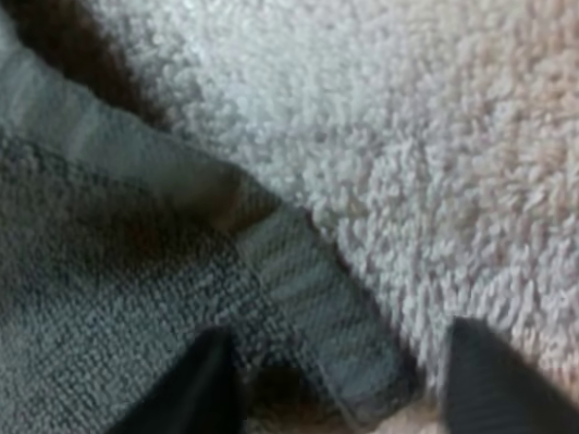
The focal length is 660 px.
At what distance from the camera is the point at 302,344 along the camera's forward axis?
12.8cm

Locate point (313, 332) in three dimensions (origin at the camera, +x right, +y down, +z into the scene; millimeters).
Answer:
(5, 22, 127)

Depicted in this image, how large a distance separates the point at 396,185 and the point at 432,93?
1.7 cm

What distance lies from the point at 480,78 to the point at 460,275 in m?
0.034

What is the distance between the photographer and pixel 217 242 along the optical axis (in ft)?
0.432

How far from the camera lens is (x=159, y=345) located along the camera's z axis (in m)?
0.139

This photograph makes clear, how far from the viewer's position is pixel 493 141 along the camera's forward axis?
111mm

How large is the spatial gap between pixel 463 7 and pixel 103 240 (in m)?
0.082

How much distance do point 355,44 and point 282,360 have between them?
0.202 feet

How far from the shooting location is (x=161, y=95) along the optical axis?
0.426 feet

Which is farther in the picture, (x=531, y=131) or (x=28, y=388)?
(x=28, y=388)

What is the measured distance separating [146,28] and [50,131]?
0.028 metres

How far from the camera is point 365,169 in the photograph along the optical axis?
119 millimetres

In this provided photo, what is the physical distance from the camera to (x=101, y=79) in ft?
0.437

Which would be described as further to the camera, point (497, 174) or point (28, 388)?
point (28, 388)

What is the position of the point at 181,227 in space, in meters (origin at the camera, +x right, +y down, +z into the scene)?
(-0.022, 0.002, 0.134)

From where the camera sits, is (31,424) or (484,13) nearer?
(484,13)

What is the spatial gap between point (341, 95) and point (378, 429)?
0.208 feet

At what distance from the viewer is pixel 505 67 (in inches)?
4.24

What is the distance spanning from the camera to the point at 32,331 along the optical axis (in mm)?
146

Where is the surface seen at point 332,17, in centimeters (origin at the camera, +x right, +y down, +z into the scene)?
(0.7, -3.5, 11.5)
